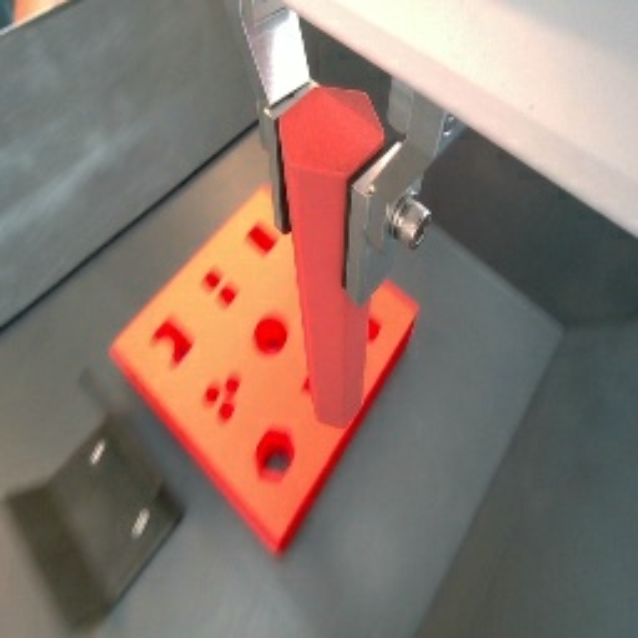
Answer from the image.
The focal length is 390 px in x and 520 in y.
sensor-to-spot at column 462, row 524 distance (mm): 374
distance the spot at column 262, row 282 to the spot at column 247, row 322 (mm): 41
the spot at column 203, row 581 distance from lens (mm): 352
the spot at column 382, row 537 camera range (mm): 369
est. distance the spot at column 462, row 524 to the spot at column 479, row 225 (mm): 272
